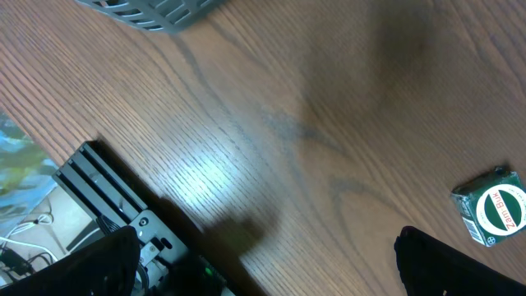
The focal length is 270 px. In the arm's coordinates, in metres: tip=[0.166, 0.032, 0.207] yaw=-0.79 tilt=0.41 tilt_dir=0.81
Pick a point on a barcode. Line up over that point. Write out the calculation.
Barcode: pixel (470, 224)
Spot straight below the gripper: (267, 167)
Gap right in the picture ≈ 0.229 m
Gap up in the picture ≈ -0.061 m
Picture right, in the arm's axes = (cos(yaw), sin(yaw)) = (cos(-0.79), sin(-0.79)) = (0.704, -0.710)
Picture up, in the arm's axes = (-sin(yaw), cos(yaw)) = (0.710, 0.704)
Move = gap right * picture right + gap up * picture up = 0.229 * (0.704, -0.710) + (-0.061) * (0.710, 0.704) = (0.118, -0.206) m
New position = tip + move = (0.166, 0.032) + (0.118, -0.206) = (0.284, -0.174) m
Distance to move = sqrt(0.118^2 + (-0.206)^2) = 0.237 m
Already lined up (within 0.02 m)? 0.237 >= 0.02, so no
